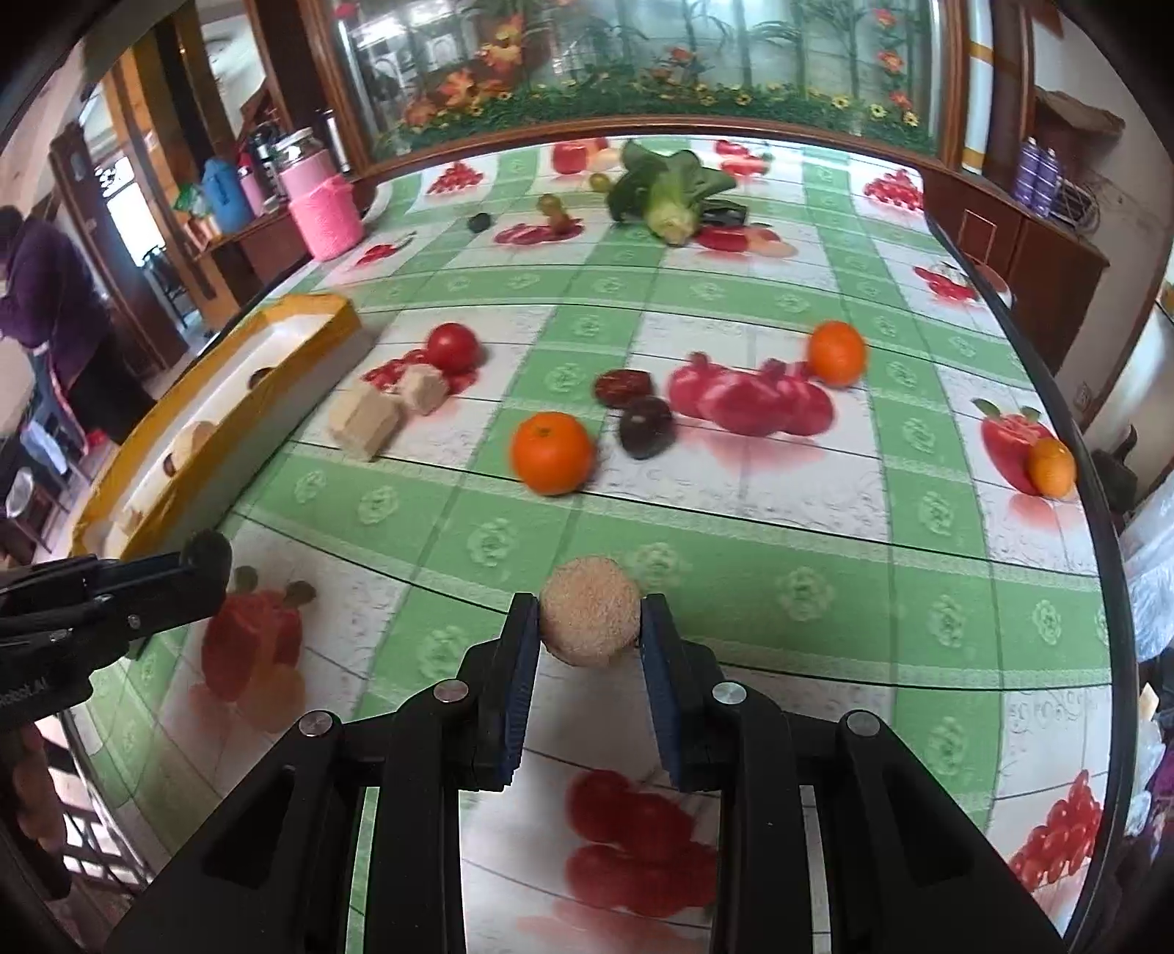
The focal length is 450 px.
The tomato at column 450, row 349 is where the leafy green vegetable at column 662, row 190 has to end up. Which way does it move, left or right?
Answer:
Left
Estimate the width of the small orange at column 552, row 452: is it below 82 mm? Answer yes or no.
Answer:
Yes
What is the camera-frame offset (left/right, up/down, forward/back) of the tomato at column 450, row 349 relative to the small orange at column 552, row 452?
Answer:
Left: 62 mm, up: 64 mm, forward: 62 mm
